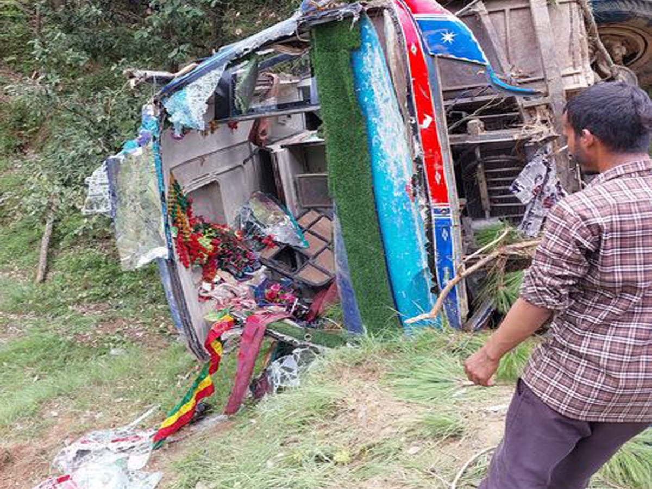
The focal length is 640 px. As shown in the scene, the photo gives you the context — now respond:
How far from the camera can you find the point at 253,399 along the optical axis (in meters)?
4.95

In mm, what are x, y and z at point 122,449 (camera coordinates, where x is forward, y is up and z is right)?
(4527, -1449, -1438)

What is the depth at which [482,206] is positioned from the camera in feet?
16.8

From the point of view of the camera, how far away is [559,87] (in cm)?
480

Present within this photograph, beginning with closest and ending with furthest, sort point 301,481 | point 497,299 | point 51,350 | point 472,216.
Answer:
point 301,481
point 497,299
point 472,216
point 51,350

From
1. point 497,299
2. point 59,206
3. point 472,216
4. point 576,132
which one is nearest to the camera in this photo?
point 576,132

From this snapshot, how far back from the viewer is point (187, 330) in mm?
5312

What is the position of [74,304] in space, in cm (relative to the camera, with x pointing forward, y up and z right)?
(777, -73, -305)

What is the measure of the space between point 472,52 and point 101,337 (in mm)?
4894

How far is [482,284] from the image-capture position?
14.9ft

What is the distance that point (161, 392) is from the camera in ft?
18.4

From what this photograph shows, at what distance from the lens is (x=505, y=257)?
14.3ft

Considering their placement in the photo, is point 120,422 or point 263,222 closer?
point 120,422

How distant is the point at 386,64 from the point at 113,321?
462cm

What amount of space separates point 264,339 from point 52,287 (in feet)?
13.4

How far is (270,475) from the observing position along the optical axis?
329cm

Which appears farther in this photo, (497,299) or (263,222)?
(263,222)

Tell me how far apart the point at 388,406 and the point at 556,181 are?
207cm

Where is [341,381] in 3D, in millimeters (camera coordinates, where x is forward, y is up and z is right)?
(4062, -870, 98)

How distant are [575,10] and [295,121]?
4218 millimetres

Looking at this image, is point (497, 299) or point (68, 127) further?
point (68, 127)

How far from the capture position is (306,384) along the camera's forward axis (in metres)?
4.18

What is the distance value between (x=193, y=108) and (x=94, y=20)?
4564 millimetres
